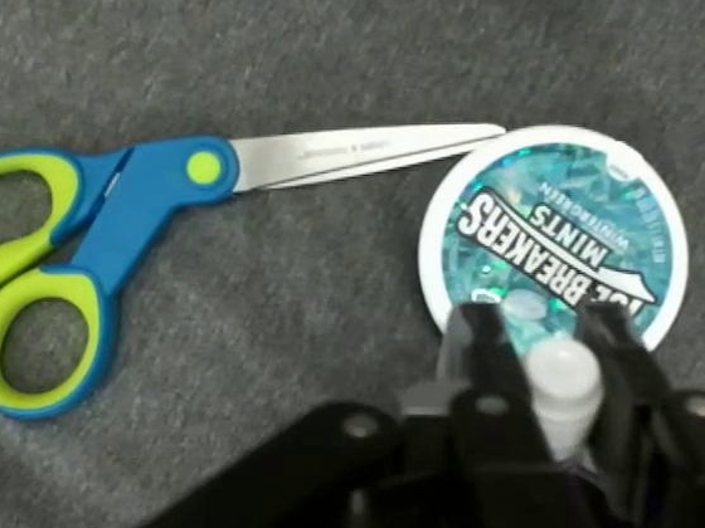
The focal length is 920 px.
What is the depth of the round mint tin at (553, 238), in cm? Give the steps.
Actual size ~ 7.8 cm
Endpoints: (416, 243), (686, 235)
Apparent size = sqrt((686 - 416)**2 + (243 - 235)**2) = 270 px
Distance = focal length * actual size / apparent size = 920 * 7.8 / 270 = 26.6 cm
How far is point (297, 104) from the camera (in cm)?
29.1
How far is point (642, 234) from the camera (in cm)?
26.8
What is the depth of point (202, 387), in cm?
28.9
